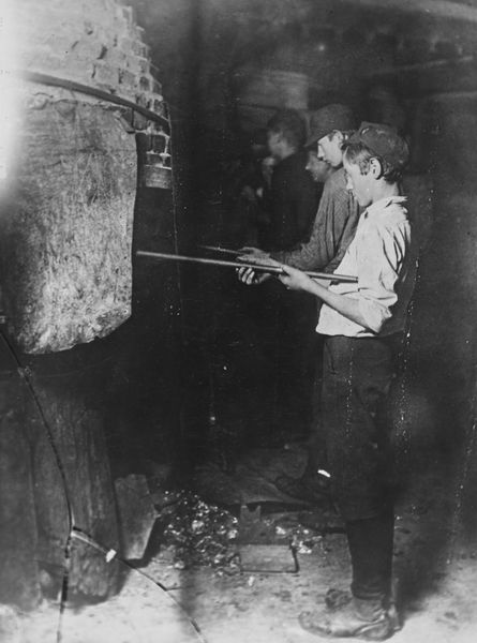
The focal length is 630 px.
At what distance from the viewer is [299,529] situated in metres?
3.24

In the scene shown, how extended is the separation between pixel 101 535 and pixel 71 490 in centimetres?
27

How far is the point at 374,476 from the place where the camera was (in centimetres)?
307

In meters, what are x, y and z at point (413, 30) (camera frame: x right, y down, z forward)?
(0.78, -1.29, 2.82)

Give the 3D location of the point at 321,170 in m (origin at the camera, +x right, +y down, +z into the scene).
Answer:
(0.37, -0.68, 2.85)

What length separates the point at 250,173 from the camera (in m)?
2.78

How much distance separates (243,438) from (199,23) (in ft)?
6.13

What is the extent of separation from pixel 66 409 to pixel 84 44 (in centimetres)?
155

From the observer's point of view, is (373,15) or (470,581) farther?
(470,581)

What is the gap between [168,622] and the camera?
9.77 ft

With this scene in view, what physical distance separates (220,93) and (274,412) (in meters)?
1.45

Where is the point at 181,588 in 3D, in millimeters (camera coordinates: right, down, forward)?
(-273, 1285, 3049)

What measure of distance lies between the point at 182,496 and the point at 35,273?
125 centimetres

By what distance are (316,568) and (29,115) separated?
2.48 metres

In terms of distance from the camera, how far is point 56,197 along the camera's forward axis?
259 cm

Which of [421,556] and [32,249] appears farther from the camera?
[421,556]

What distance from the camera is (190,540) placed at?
308 cm

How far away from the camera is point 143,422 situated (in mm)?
2904

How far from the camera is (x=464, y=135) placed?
2.92m

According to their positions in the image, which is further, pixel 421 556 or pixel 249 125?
pixel 421 556

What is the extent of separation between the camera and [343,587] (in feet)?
10.3
